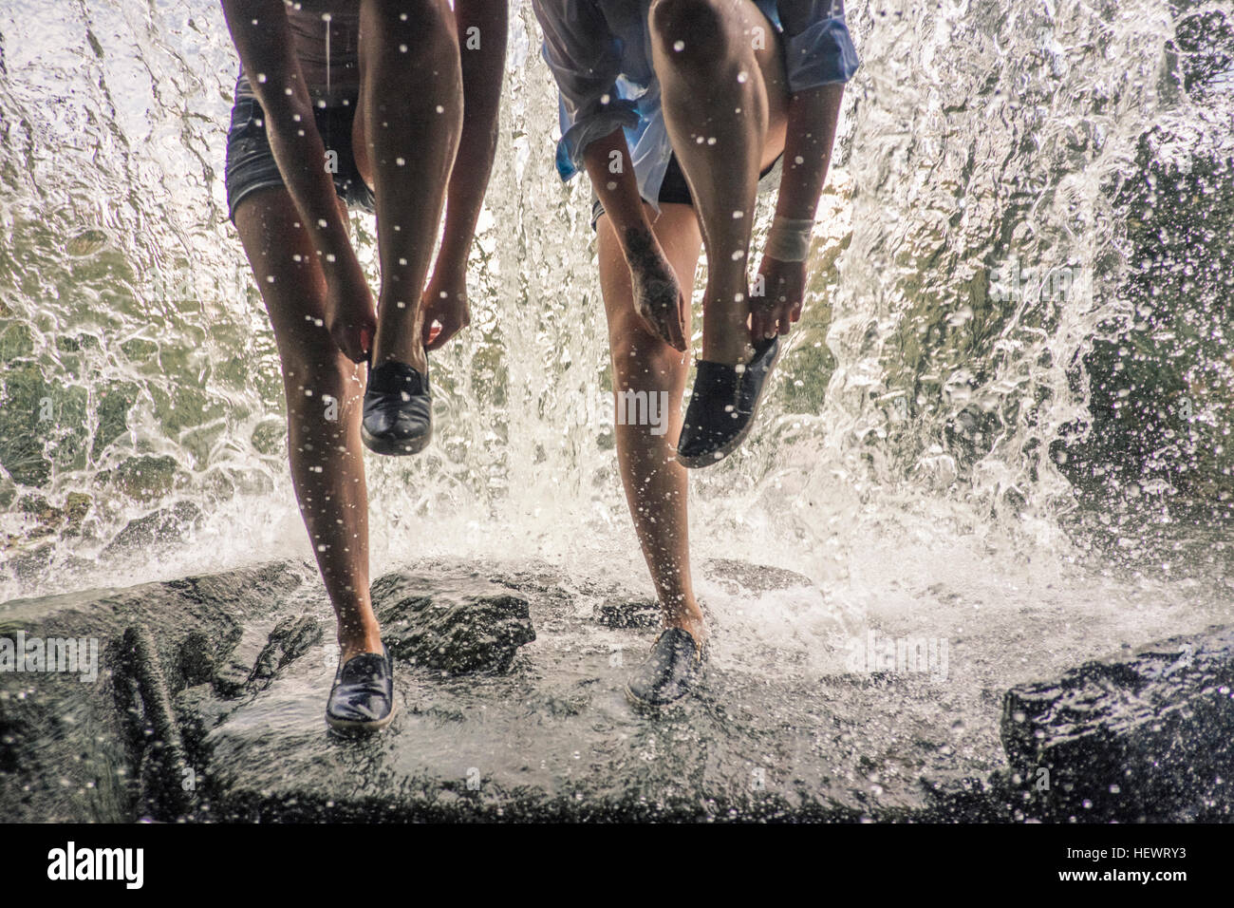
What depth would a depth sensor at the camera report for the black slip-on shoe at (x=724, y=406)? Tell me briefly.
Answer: 1.071m, roughly.
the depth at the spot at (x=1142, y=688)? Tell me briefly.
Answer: Close to 1.049m.
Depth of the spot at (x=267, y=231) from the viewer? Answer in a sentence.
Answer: That's 1.064m.
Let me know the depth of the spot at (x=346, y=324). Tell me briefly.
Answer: 1.033m, roughly.
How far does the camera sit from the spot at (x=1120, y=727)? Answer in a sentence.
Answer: It's about 0.987m away.
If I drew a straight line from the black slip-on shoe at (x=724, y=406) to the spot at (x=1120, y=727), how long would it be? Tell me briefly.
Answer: Straight line: 0.640m.
